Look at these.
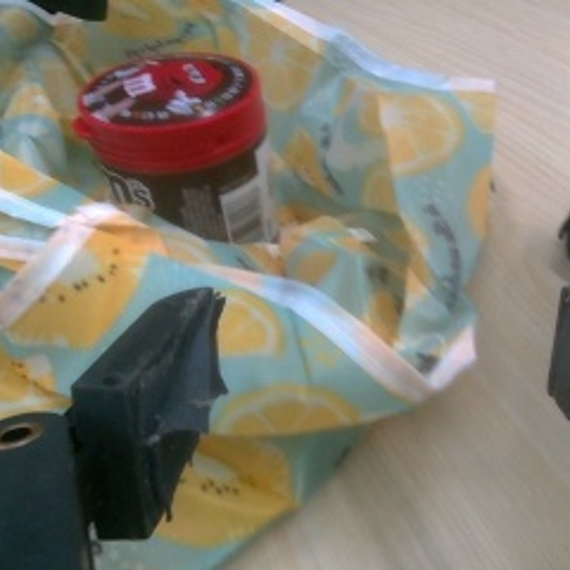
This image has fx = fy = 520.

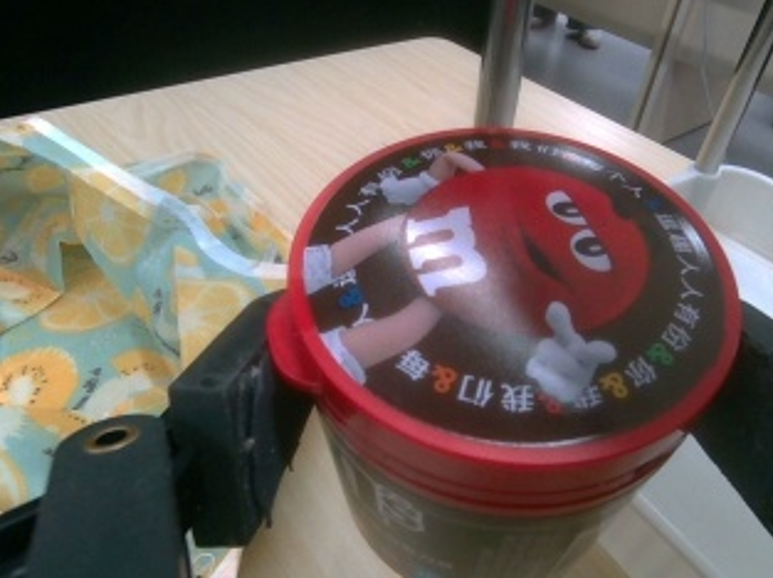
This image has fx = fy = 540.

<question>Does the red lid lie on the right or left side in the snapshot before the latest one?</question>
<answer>Left</answer>
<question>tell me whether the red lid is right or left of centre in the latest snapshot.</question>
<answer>Right</answer>
